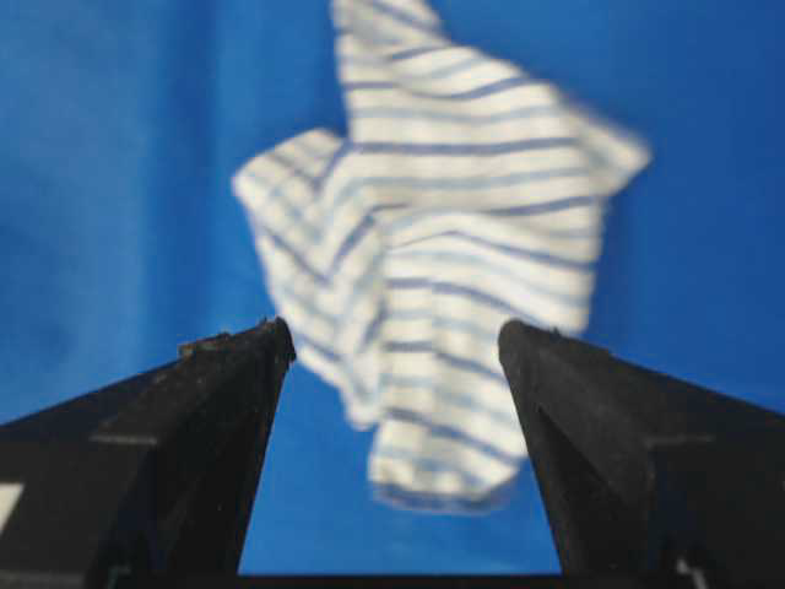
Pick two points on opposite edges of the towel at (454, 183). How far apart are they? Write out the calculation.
Physical size ≈ 15.6 cm
Edge pixels: (338, 391), (519, 68)
Size in pixels = √((519 - 338)² + (391 - 68)²) = 370 px
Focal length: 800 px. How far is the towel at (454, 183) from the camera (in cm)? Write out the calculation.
Depth = focal length × physical size / size in pixels = 800 × 15.6 / 370 = 33.7 cm
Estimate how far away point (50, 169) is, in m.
0.34
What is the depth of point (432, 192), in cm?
32.7
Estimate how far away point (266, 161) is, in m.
0.34
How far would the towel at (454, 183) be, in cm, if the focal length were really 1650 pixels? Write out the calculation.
Depth = focal length × physical size / size in pixels = 1650 × 15.6 / 370 = 69.6 cm
